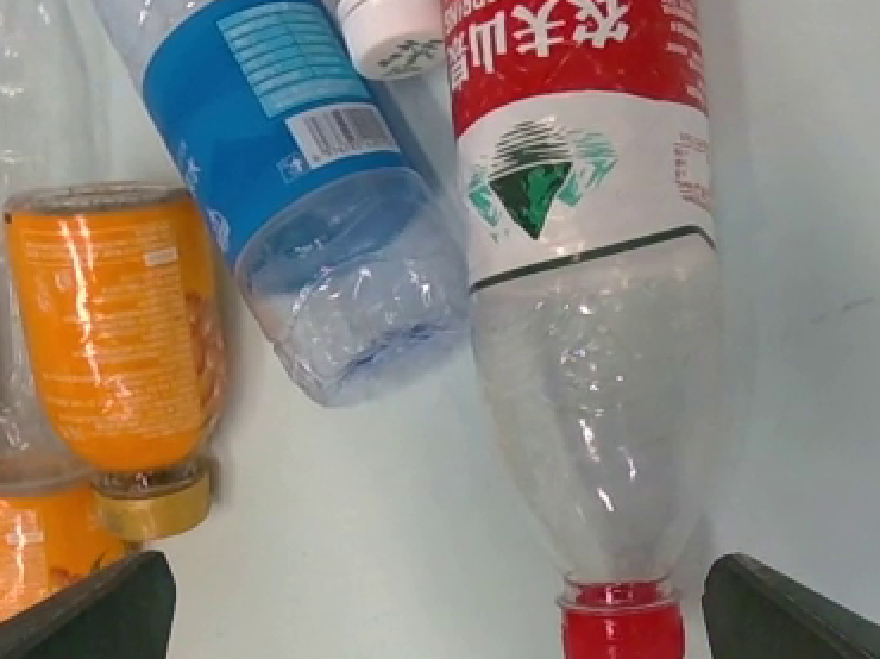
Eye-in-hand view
- On a mirror-reversed display of this view, which side of the orange bottle at (x=112, y=262) would the blue-labelled bottle at (x=334, y=239) show up on, right or left?
- Left.
- Which direction, left or right, do you sweep the orange bottle at (x=112, y=262) to get it farther from the gripper, as the camera sees it?
- Left.
